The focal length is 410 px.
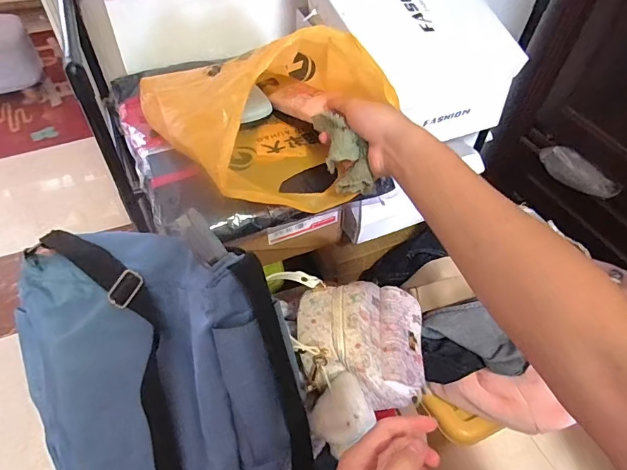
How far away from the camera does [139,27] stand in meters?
0.634

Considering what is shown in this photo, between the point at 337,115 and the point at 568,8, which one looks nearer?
the point at 337,115

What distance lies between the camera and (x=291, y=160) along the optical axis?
496 mm

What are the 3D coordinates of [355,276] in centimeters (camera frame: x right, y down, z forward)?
(7.8, 7.8, 76.4)

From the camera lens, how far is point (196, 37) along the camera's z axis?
2.217ft

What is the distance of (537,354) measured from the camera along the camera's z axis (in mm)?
285

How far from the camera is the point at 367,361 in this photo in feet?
1.605

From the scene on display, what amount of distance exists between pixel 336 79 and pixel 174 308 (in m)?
0.310

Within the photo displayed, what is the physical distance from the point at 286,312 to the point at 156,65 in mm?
456

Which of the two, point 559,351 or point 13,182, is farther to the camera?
point 13,182

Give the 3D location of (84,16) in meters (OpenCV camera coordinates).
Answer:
(-0.319, -0.305, 0.576)

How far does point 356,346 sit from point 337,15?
0.418m

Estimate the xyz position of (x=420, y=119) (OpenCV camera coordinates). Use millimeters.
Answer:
(145, -155, 555)

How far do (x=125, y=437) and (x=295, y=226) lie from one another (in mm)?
334

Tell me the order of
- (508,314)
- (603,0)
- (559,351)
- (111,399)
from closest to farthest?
(559,351) → (508,314) → (111,399) → (603,0)

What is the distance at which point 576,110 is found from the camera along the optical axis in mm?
901

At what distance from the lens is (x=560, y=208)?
991 millimetres

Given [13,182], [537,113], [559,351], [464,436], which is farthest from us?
[13,182]

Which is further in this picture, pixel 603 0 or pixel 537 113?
pixel 537 113

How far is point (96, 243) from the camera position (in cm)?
44.9

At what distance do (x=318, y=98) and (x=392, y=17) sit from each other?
0.159 m

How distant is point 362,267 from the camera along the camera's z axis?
761 millimetres

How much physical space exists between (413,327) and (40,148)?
58.89 inches
